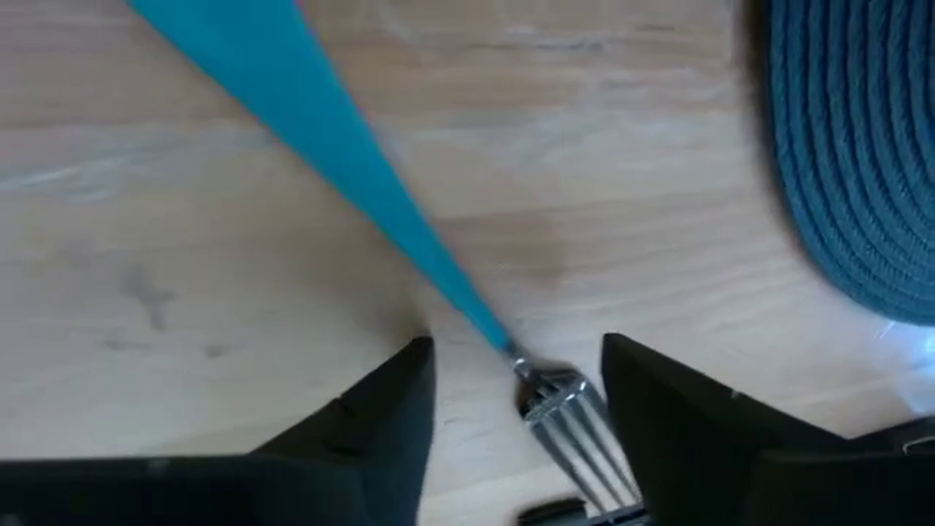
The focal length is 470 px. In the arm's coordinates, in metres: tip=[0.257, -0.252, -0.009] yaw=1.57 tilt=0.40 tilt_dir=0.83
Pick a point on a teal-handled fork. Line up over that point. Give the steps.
Teal-handled fork: at (563, 417)
Going straight down, the gripper lands at: (514, 349)
Gap right in the picture ~ 0.015 m
Gap up in the picture ~ -0.028 m
Picture right, in the arm's axes = (cos(yaw), sin(yaw)) = (cos(1.57), sin(1.57)) = (0.001, 1.000)
Picture up, in the arm's axes = (-sin(yaw), cos(yaw)) = (-1.000, 0.001)
Move = gap right * picture right + gap up * picture up = 0.015 * (0.001, 1.000) + (-0.028) * (-1.000, 0.001) = (0.028, 0.015) m
New position = tip + move = (0.257, -0.252) + (0.028, 0.015) = (0.285, -0.237) m
Length of the move = sqrt(0.028**2 + 0.015**2) = 0.032 m
Lined up before moving (within 0.02 m)? 0.032 >= 0.02, so no
